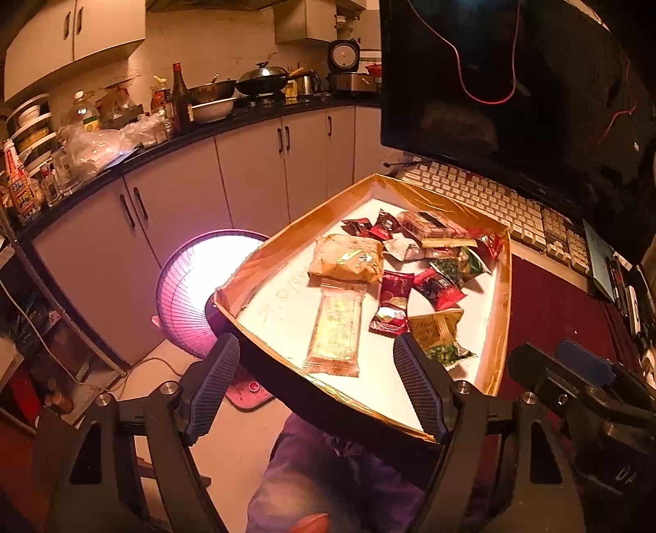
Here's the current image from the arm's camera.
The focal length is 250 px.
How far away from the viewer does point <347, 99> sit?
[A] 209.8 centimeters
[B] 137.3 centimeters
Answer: [B] 137.3 centimeters
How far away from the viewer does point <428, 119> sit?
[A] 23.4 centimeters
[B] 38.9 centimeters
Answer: [B] 38.9 centimeters
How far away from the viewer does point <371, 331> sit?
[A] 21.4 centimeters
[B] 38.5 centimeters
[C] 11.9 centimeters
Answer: [A] 21.4 centimeters
